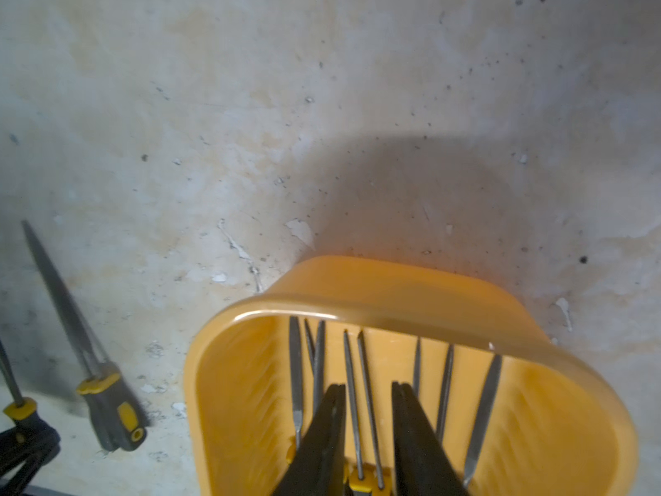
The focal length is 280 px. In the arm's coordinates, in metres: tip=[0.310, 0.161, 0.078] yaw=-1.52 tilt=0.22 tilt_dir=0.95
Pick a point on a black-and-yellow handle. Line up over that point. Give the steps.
Black-and-yellow handle: pixel (117, 415)
Going straight down, the gripper lands at: (383, 293)
Error right in the image ≈ -0.200 m
Error up in the image ≈ -0.109 m
Image right, in the arm's axes = (cos(yaw), sin(yaw)) = (cos(-1.52), sin(-1.52)) = (0.051, -0.999)
Image up, in the arm's axes = (-sin(yaw), cos(yaw)) = (0.999, 0.051)
Move = error right * image right + error up * image up = -0.200 * (0.051, -0.999) + (-0.109) * (0.999, 0.051) = (-0.119, 0.194) m
Goal = tip + move = (0.310, 0.161) + (-0.119, 0.194) = (0.191, 0.355) m
Distance to move = sqrt((-0.119)^2 + 0.194^2) = 0.228 m
Lined up before moving (within 0.02 m)? 0.228 >= 0.02, so no
